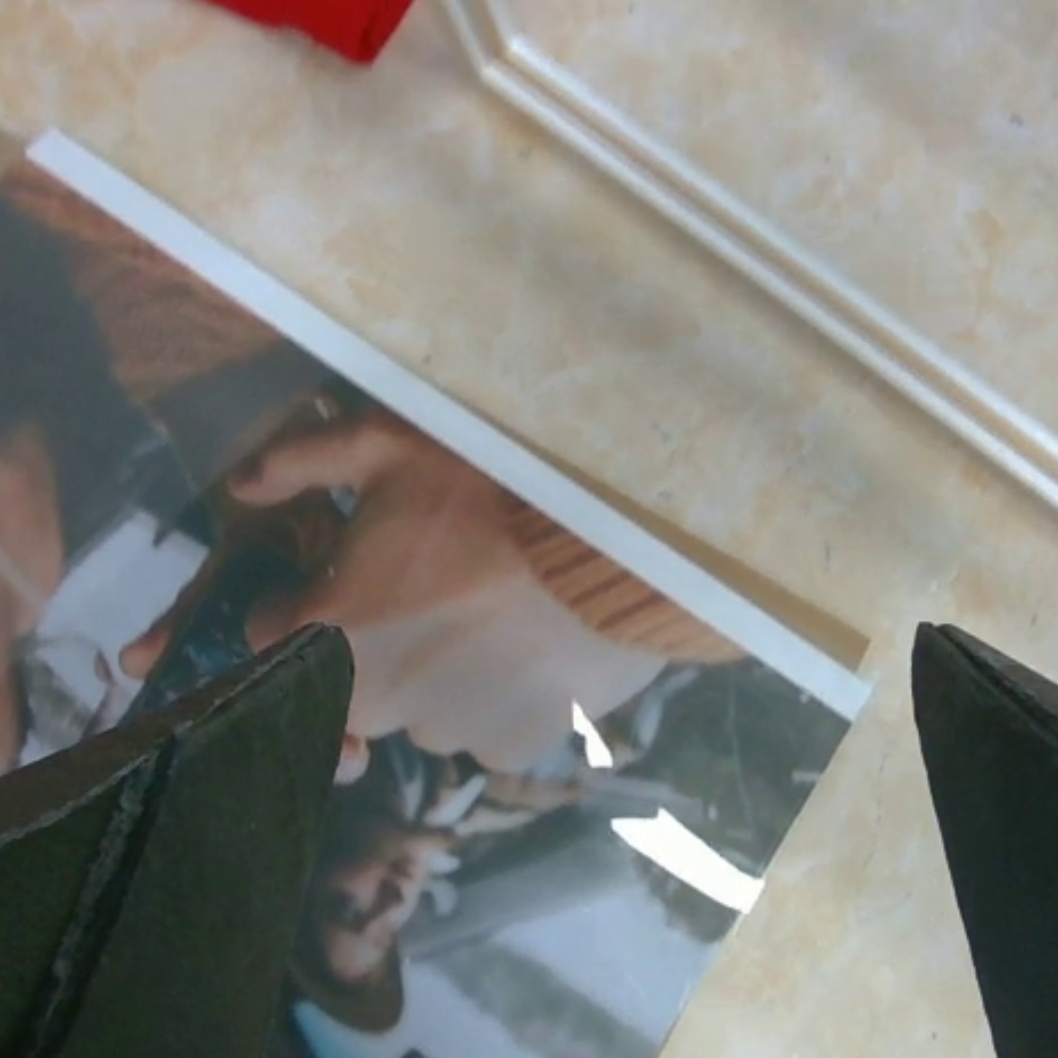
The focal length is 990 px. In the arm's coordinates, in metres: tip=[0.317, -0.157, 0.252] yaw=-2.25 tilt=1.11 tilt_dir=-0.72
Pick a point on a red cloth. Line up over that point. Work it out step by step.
Red cloth: pixel (323, 5)
Going straight down, the gripper lands at: (581, 706)
Offset right in the image ≈ -0.109 m
Offset up in the image ≈ 0.277 m
Image right, in the arm's axes = (cos(yaw), sin(yaw)) = (cos(-2.25), sin(-2.25)) = (-0.628, -0.778)
Image up, in the arm's axes = (-sin(yaw), cos(yaw)) = (0.778, -0.628)
Move = offset right × image right + offset up × image up = -0.109 × (-0.628, -0.778) + 0.277 × (0.778, -0.628) = (0.284, -0.089) m
Goal = tip + move = (0.317, -0.157) + (0.284, -0.089) = (0.601, -0.246) m
Distance to move = √(0.284² + (-0.089)²) = 0.298 m
Lined up before moving (within 0.02 m)? 0.298 ≥ 0.02, so no
